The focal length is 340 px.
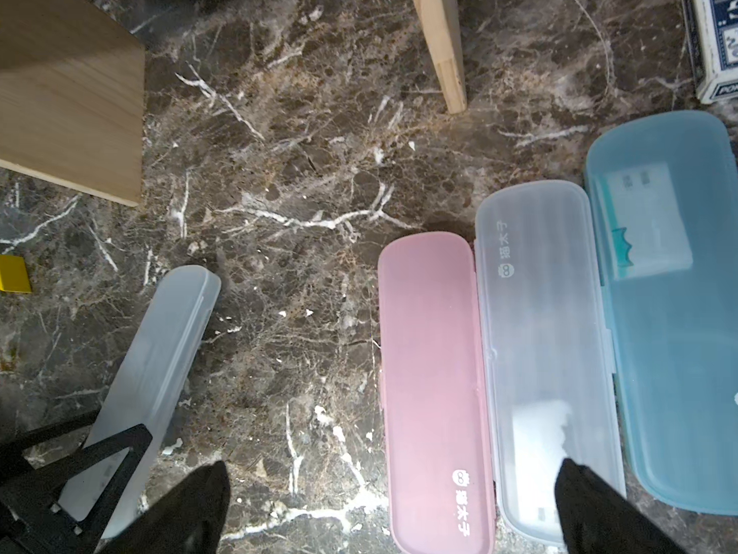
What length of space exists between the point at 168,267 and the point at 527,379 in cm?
38.1

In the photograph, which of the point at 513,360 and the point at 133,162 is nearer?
the point at 513,360

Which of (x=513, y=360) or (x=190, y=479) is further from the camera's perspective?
(x=513, y=360)

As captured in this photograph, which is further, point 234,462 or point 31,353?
point 31,353

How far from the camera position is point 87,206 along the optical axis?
1.540 ft

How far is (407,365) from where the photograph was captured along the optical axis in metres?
0.255

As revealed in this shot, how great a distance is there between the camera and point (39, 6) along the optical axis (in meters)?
0.356

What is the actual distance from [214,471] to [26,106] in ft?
1.373

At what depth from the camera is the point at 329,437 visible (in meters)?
0.289

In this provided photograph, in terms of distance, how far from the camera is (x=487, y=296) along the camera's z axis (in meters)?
0.238

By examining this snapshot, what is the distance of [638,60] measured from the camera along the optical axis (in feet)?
0.756

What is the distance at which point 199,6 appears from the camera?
0.427m

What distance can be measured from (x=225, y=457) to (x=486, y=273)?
0.289m

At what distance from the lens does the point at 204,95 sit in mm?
405

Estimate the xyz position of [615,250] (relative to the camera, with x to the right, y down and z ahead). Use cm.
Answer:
(15.7, -1.6, 20.9)

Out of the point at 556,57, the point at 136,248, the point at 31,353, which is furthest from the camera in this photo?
the point at 31,353

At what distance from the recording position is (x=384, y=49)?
31.5 cm

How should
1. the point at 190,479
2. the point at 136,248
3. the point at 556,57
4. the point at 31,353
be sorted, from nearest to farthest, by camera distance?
the point at 190,479 < the point at 556,57 < the point at 136,248 < the point at 31,353

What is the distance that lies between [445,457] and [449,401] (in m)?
0.036

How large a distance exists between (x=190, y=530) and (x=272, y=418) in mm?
247

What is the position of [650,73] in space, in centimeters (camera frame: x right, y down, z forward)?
(19.4, -13.0, 22.7)

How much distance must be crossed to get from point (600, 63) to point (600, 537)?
0.285 meters

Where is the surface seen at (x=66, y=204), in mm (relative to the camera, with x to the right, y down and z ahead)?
(-409, -92, 490)
